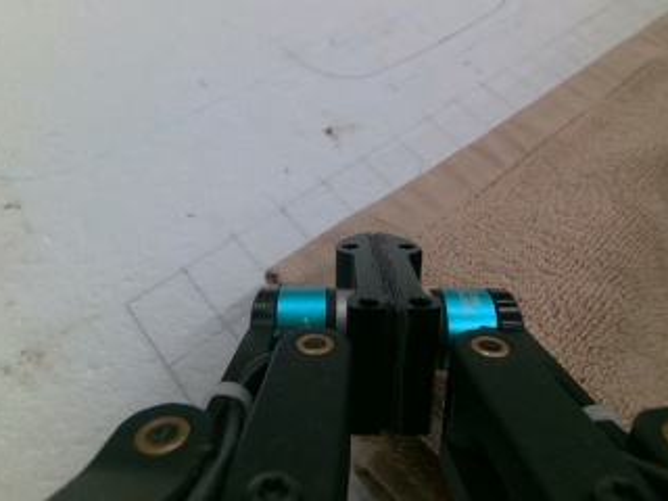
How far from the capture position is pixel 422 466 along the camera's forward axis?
0.09 meters

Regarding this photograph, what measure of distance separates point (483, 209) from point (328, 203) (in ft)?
0.19

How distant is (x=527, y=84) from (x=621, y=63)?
5.7 centimetres

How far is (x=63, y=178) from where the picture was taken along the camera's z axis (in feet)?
0.50

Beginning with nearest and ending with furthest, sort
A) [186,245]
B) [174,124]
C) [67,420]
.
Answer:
[67,420], [186,245], [174,124]

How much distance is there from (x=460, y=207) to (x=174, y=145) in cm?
10.9

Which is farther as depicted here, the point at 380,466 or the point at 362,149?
the point at 362,149

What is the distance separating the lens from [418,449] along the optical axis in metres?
0.10

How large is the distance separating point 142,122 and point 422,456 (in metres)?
0.15

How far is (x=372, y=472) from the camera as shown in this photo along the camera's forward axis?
0.09 meters

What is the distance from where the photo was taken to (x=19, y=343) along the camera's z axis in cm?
12.3

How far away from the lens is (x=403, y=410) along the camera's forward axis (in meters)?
0.08

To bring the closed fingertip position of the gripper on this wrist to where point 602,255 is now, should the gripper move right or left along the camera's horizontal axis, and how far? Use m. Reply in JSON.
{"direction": "right", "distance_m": 0.082}

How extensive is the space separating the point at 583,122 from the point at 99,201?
7.95 inches

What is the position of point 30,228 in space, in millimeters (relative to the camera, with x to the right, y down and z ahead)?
(-97, -7, 142)

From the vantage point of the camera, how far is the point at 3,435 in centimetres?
11.2

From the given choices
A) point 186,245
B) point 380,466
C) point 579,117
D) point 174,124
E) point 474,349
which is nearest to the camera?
point 474,349

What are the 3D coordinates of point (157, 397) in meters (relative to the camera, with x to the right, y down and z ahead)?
(-0.048, 0.040, 0.121)

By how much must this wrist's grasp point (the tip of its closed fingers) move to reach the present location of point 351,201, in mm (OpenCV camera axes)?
(-3, -24, 52)

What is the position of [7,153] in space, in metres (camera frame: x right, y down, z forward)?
(-0.114, -0.034, 0.155)

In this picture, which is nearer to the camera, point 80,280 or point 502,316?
point 502,316

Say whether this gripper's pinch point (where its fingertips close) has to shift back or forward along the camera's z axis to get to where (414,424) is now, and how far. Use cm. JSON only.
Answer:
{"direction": "back", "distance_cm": 2.9}

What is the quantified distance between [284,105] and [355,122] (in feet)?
0.10

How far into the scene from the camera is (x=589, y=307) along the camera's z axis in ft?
0.45

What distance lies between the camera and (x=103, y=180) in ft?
0.51

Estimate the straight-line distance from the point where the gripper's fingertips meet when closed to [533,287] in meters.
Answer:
0.06

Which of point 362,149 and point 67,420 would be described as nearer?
point 67,420
